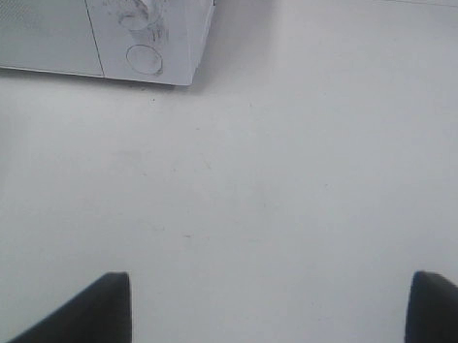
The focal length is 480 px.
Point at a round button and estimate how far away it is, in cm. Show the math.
Position in the image: (143, 58)
Edges: (126, 55), (162, 63)
Span in the image = sqrt((162 - 126)**2 + (63 - 55)**2) = 37 px
Physical span ~ 3.6 cm
Distance = focal length * physical span / span in the image = 480 * 3.6 / 37 = 46.7 cm
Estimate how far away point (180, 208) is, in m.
0.435
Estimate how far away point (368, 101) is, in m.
0.549
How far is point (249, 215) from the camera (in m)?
0.436
